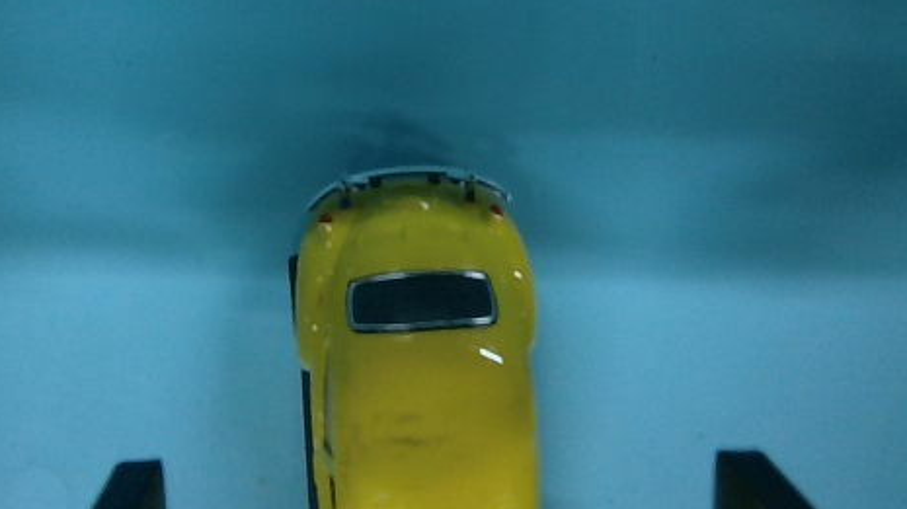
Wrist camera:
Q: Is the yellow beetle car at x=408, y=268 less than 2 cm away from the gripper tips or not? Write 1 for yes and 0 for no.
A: 0
